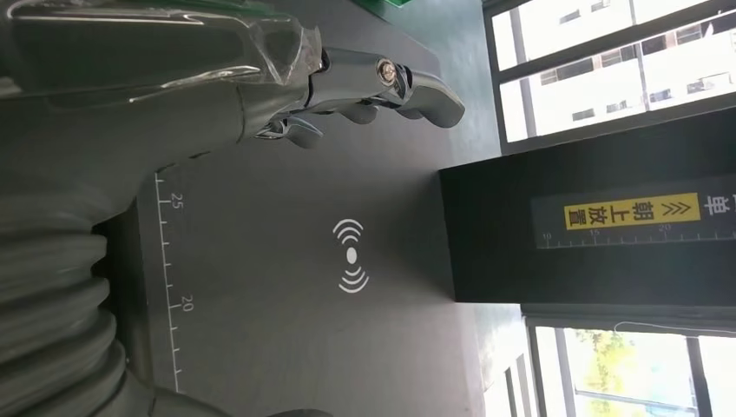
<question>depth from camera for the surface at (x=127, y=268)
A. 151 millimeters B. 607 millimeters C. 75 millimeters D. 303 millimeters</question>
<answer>A. 151 millimeters</answer>
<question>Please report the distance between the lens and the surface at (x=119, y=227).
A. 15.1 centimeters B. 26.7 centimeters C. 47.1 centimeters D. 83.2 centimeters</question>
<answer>A. 15.1 centimeters</answer>
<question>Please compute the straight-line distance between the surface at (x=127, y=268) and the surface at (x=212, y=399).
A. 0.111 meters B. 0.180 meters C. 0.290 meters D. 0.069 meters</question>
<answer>D. 0.069 meters</answer>
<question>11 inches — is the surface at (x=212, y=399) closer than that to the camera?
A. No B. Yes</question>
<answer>B. Yes</answer>
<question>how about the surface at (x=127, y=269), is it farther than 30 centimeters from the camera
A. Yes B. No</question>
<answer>B. No</answer>
